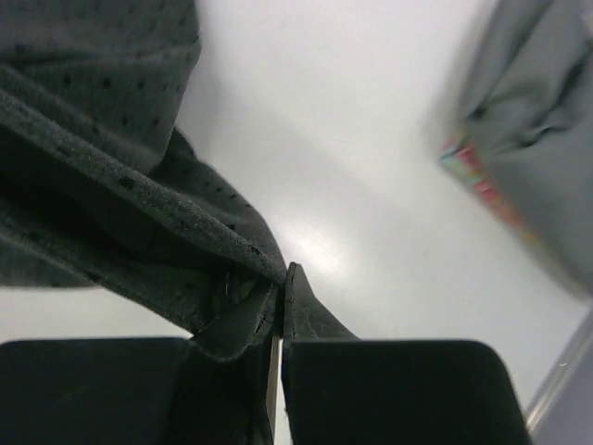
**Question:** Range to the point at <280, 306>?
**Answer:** 10.0 centimeters.

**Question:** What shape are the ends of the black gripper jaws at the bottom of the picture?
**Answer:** They look broad and blocky, with rounded outer corners.

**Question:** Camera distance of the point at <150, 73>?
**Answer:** 28.0 centimeters.

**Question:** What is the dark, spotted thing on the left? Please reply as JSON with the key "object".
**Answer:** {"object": "cloth"}

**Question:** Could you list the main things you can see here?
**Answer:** Two cloths, a white surface, gripper jaws

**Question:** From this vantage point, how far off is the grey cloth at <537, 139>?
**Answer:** 29.5 centimeters.

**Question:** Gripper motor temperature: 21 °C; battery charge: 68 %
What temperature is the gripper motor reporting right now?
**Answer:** The gripper motor is reporting 21 °C.

